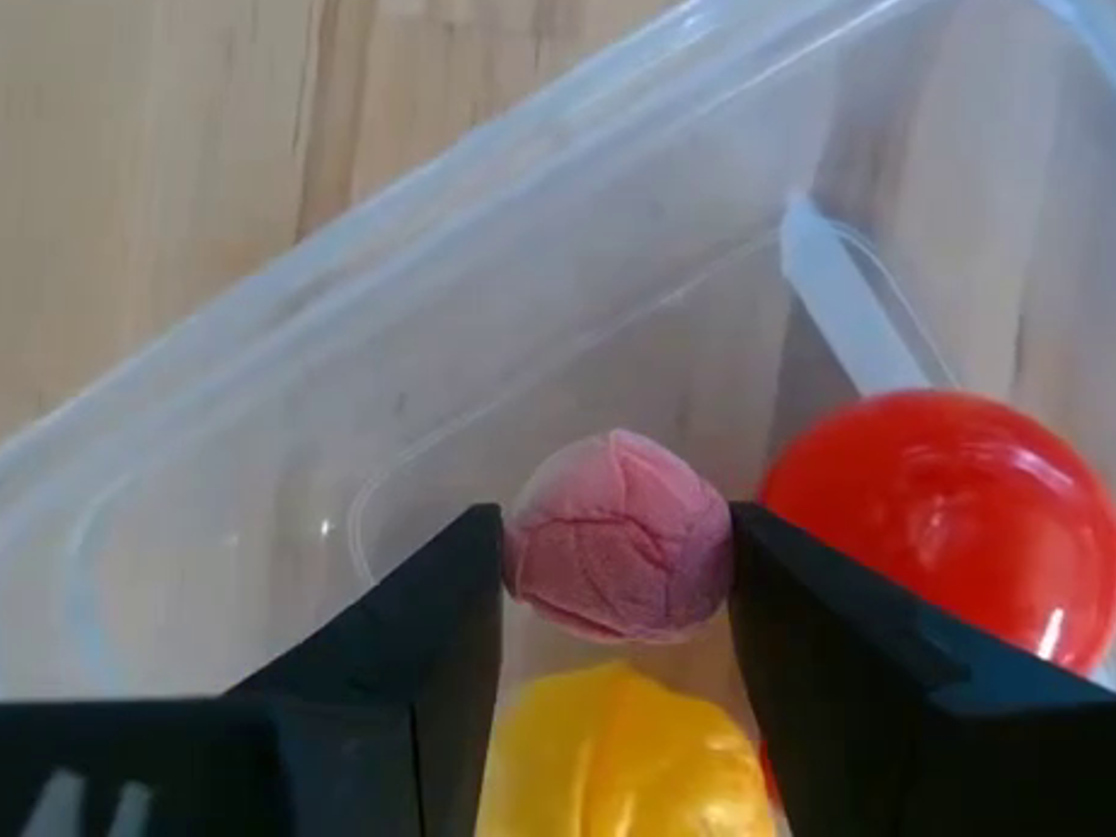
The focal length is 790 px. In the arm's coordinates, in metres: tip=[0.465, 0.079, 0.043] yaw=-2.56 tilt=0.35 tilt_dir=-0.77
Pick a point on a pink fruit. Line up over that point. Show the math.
Pink fruit: at (613, 540)
Going straight down, the gripper lands at: (621, 538)
Error right in the image ~ -0.001 m
Error up in the image ~ 0.002 m
Image right, in the arm's axes = (cos(yaw), sin(yaw)) = (cos(-2.56), sin(-2.56)) = (-0.836, -0.549)
Image up, in the arm's axes = (-sin(yaw), cos(yaw)) = (0.549, -0.836)
Move = error right * image right + error up * image up = -0.001 * (-0.836, -0.549) + 0.002 * (0.549, -0.836) = (0.002, -0.001) m
Target = tip + move = (0.465, 0.079) + (0.002, -0.001) = (0.467, 0.078) m
Length of the move = sqrt(0.002**2 + (-0.001)**2) = 0.002 m
Already lined up (within 0.02 m)? 0.002 < 0.02, so yes
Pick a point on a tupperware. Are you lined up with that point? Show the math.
Tupperware: at (245, 426)
Going straight down, the gripper lands at: (621, 538)
Error right in the image ~ -0.072 m
Error up in the image ~ 0.014 m
Image right, in the arm's axes = (cos(yaw), sin(yaw)) = (cos(-2.56), sin(-2.56)) = (-0.836, -0.549)
Image up, in the arm's axes = (-sin(yaw), cos(yaw)) = (0.549, -0.836)
Move = error right * image right + error up * image up = -0.072 * (-0.836, -0.549) + 0.014 * (0.549, -0.836) = (0.068, 0.028) m
Target = tip + move = (0.465, 0.079) + (0.068, 0.028) = (0.533, 0.107) m
Length of the move = sqrt(0.068**2 + 0.028**2) = 0.074 m
Lined up (within 0.02 m)? 0.074 >= 0.02, so no
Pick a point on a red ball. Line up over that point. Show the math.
Red ball: at (950, 528)
Going straight down, the gripper lands at: (621, 538)
Error right in the image ~ 0.046 m
Error up in the image ~ 0.002 m
Image right, in the arm's axes = (cos(yaw), sin(yaw)) = (cos(-2.56), sin(-2.56)) = (-0.836, -0.549)
Image up, in the arm's axes = (-sin(yaw), cos(yaw)) = (0.549, -0.836)
Move = error right * image right + error up * image up = 0.046 * (-0.836, -0.549) + 0.002 * (0.549, -0.836) = (-0.037, -0.027) m
Target = tip + move = (0.465, 0.079) + (-0.037, -0.027) = (0.428, 0.052) m
Length of the move = sqrt((-0.037)**2 + (-0.027)**2) = 0.046 m
Already lined up (within 0.02 m)? 0.046 >= 0.02, so no
